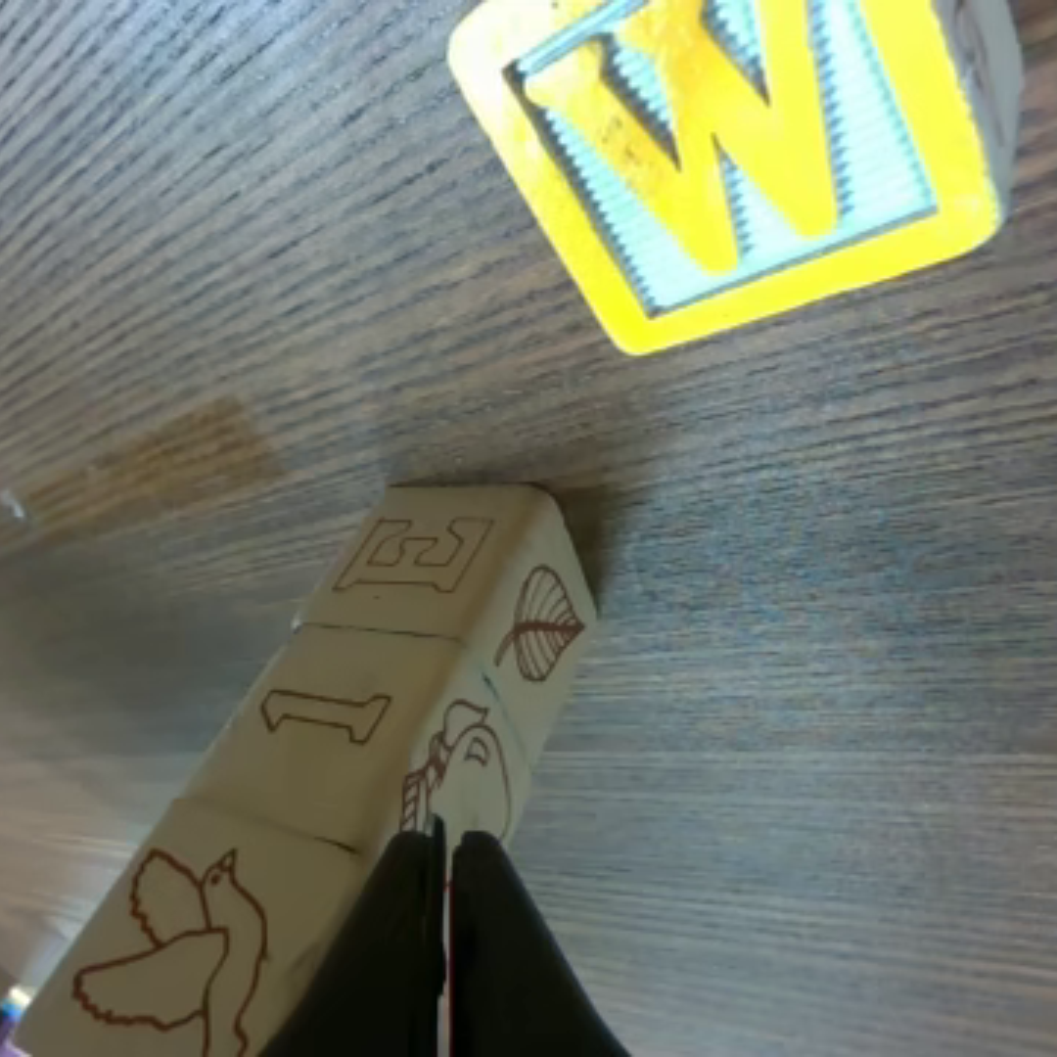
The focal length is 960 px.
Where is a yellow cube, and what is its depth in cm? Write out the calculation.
Location: (758, 145)
Edge pixels: (512, 177), (1008, 177)
Span in the image = 1008 - 512 = 496 px
Physical span: about 3.4 cm
Depth = focal length * physical span / span in the image = 960 * 3.4 / 496 = 6.6 cm
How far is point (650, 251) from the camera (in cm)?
7.5
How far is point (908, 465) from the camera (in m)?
0.111
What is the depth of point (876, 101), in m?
0.060
